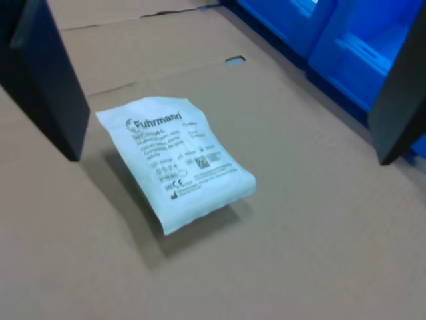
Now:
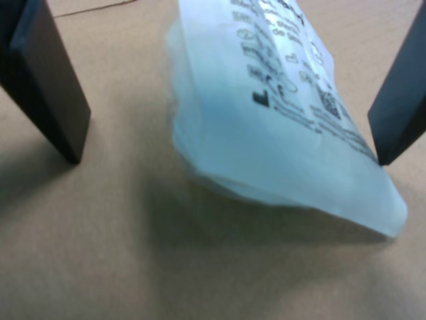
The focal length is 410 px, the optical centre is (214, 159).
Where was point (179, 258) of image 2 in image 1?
[143, 219]
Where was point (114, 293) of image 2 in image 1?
[118, 229]
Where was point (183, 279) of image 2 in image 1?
[144, 226]
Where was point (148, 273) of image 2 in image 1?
[131, 223]
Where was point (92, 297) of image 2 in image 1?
[110, 230]
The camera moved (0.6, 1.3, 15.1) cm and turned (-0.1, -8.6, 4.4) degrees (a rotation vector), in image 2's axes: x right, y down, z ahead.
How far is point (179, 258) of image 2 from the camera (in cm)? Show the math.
In image 1: (143, 219)
Lens distortion: small
Without the rotation = (143, 219) rotated by (0.1, 8.6, -4.4) degrees = (210, 220)
Disparity in y = 220 - 258 = -38 px
Pixels from centre = 220 - 159 = 61 px
Depth = (focal length * move down - pixels from centre * move ahead) / disparity = (410 * 1.3 - 61 * 15.1) / (-38) = (533 - 921.1) / (-38) = -388.1 / (-38) = 10.2 cm
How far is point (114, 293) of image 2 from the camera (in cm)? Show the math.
In image 1: (118, 229)
Lens distortion: small
Without the rotation = (118, 229) rotated by (0.1, 8.6, -4.4) degrees = (187, 231)
Disparity in x = 187 - 114 = 73 px
Pixels from centre = 187 - 214 = -27 px
Depth = (focal length * move right - pixels from centre * move ahead) / disparity = (410 * 0.6 - (-27) * 15.1) / 73 = (246 - (-407.7)) / 73 = 653.7 / 73 = 9.0 cm
